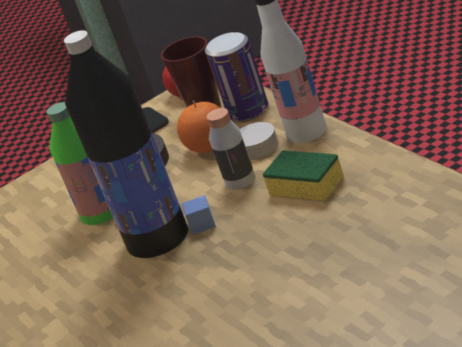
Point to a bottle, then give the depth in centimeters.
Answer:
(76, 168), 162.4 centimeters

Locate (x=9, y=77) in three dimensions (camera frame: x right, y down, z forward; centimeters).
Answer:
(-72.7, -31.3, 388.3)

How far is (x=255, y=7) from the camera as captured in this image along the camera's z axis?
341.0 centimetres

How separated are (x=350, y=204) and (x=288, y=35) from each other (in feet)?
0.84

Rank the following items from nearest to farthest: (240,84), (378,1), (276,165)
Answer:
1. (276,165)
2. (240,84)
3. (378,1)

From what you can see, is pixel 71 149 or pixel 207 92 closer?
pixel 71 149

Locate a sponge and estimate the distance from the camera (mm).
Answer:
(303, 175), 1552 mm

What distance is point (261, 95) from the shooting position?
5.851 ft

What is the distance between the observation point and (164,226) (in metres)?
1.55

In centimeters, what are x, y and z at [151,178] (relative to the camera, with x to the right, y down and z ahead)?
(-10.2, 0.6, 151.2)

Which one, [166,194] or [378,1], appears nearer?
[166,194]

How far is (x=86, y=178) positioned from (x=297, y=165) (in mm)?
293

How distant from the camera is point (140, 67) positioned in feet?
10.81

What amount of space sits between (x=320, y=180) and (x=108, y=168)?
10.82 inches

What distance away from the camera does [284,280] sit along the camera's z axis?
143.8cm

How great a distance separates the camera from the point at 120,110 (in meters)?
1.46

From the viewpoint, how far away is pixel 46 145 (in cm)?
340.1

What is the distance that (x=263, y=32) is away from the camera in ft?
5.33

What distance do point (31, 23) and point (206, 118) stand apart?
2.65 metres
